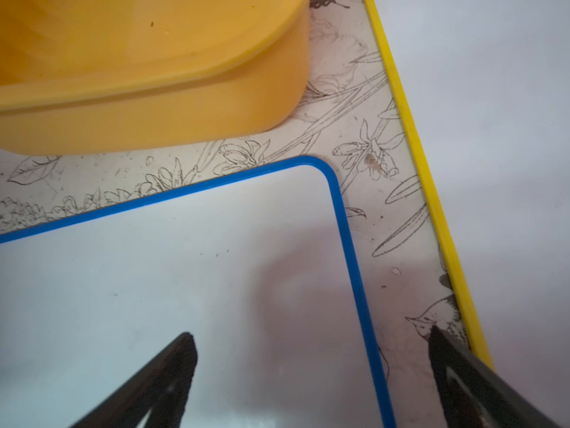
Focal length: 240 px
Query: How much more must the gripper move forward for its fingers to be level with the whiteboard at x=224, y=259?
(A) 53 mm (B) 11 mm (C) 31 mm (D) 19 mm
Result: (A) 53 mm
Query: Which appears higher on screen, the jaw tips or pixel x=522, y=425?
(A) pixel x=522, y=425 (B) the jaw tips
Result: (B) the jaw tips
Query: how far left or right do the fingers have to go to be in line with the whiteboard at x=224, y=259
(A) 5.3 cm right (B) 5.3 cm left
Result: (B) 5.3 cm left
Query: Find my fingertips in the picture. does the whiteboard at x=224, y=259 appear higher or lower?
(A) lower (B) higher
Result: (B) higher
